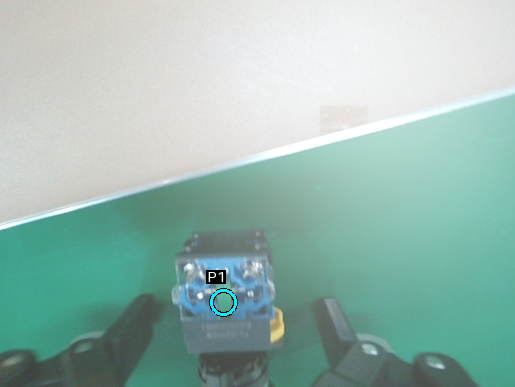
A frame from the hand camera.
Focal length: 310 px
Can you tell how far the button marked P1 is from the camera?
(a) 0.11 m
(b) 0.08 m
(a)
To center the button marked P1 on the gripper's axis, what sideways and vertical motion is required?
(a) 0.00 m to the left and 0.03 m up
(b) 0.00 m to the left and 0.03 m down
(a)
